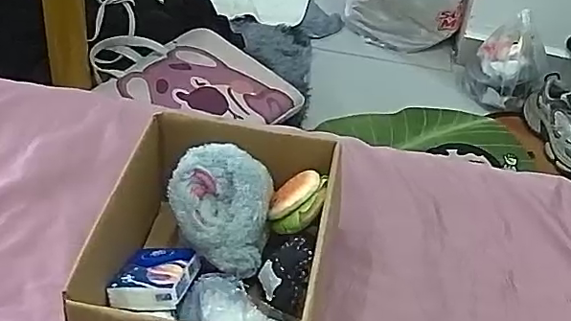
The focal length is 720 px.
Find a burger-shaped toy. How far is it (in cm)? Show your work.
Location: (300, 198)
Endpoints: (286, 233), (307, 169)
Size in pixels = √((307 - 286)² + (233 - 169)²) = 67 px
Physical size ≈ 5.1 cm
Depth = focal length · physical size / size in pixels = 720 · 5.1 / 67 = 54.8 cm
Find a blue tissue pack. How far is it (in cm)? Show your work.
Location: (154, 278)
Endpoints: (113, 278), (193, 282)
Size in pixels = √((193 - 113)² + (282 - 278)²) = 80 px
Physical size ≈ 5.8 cm
Depth = focal length · physical size / size in pixels = 720 · 5.8 / 80 = 52.2 cm
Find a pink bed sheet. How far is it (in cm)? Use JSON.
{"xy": [523, 287], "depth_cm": 59.0}
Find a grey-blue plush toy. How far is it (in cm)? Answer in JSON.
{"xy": [216, 206], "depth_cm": 54.0}
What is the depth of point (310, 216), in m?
0.529
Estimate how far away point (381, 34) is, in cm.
163.4
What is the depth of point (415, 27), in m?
1.596
